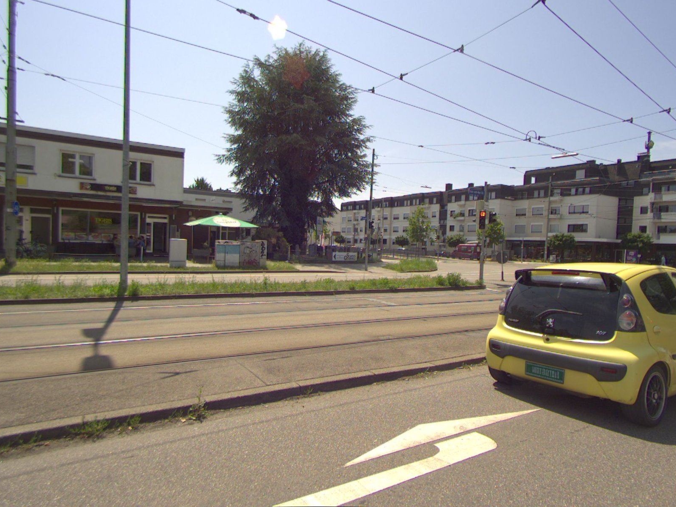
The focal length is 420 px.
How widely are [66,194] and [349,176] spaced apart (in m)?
20.8

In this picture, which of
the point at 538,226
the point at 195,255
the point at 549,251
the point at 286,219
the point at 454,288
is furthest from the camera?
the point at 538,226

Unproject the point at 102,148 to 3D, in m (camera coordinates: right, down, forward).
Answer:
(-13.95, -5.97, 24.08)

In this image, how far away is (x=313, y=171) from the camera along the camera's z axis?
37.3 metres

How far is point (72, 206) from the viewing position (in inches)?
986

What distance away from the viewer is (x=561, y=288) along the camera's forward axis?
5098 mm

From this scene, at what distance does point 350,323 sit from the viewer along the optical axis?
25.6 ft

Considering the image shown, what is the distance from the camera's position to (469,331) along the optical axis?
7691mm

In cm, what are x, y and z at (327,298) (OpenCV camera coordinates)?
(-28, 114, 1101)

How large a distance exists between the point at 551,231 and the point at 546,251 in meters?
7.32

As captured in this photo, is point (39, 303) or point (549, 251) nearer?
point (39, 303)

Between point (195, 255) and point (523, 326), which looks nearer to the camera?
point (523, 326)

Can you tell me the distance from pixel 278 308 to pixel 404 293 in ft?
16.9

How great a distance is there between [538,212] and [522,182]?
247 inches

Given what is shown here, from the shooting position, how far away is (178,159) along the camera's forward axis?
26490mm

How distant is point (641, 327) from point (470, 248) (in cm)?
6585

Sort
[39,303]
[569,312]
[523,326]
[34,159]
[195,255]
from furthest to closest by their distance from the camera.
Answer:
1. [195,255]
2. [34,159]
3. [39,303]
4. [523,326]
5. [569,312]

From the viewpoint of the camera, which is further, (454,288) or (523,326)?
(454,288)

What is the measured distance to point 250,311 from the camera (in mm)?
8625

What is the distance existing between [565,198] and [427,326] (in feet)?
227

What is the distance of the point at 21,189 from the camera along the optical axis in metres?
22.1

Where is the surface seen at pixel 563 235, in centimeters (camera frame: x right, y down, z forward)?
(3294, -259, 6215)

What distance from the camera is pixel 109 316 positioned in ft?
24.5
